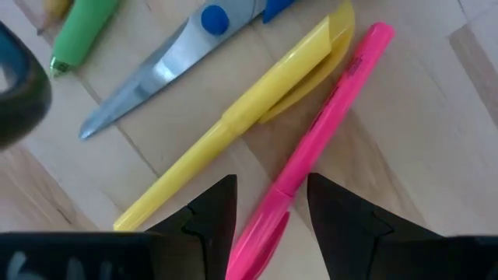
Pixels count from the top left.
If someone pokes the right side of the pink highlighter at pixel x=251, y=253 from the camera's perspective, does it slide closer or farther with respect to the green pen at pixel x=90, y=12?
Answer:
closer
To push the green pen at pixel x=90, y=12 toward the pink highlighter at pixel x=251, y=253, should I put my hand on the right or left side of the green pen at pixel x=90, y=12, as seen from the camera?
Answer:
left
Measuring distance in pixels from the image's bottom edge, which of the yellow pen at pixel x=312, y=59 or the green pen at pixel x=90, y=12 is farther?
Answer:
the green pen
